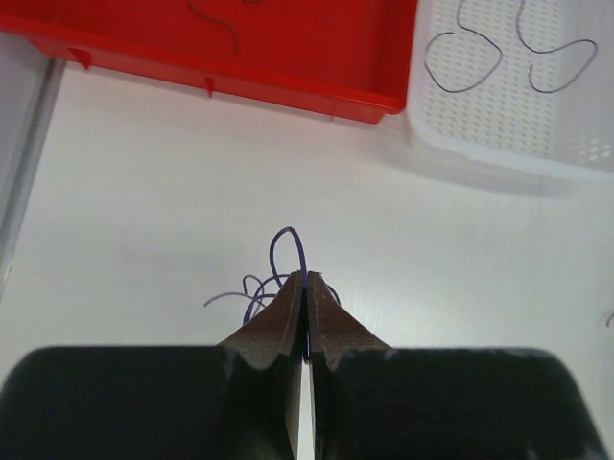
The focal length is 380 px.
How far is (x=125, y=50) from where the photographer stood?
14.86 inches

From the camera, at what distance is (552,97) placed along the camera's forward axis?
0.47m

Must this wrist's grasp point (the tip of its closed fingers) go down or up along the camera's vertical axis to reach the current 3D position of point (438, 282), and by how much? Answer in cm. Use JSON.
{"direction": "down", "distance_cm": 3.1}

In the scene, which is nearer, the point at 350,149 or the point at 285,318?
the point at 285,318

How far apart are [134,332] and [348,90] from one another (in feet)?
1.12

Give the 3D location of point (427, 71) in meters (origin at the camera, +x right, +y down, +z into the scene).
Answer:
(0.168, -0.215, 0.468)

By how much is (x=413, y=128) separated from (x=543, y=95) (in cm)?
25.8

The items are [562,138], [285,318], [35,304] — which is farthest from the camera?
[562,138]

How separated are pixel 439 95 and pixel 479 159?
154mm

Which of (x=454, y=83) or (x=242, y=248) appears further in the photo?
(x=454, y=83)

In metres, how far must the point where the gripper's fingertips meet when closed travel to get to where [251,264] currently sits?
0.28

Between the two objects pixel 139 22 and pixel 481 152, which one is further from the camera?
pixel 139 22

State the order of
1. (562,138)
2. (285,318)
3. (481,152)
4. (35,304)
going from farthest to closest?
(562,138) > (35,304) > (481,152) > (285,318)

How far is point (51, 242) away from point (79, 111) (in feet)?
0.52

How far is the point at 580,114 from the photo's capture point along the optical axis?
0.45 metres

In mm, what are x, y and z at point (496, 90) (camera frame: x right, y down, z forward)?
(260, -194, 471)

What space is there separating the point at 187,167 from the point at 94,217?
0.383 feet

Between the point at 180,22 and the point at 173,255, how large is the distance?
11.54 inches

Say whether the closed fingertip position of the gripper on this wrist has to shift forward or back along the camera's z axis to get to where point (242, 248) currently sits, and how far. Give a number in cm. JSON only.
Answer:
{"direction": "forward", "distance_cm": 28.2}

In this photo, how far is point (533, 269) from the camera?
45.0 centimetres

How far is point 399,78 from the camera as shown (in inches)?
15.19

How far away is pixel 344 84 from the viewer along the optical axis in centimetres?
46.3

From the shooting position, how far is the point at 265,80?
37.7cm

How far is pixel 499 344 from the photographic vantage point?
0.43 m

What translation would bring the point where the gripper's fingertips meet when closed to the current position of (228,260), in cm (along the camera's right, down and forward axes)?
(-7.4, 0.5, 27.9)

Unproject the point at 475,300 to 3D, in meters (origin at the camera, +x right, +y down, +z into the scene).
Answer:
(0.214, 0.070, 0.440)

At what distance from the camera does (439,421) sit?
1.16 inches
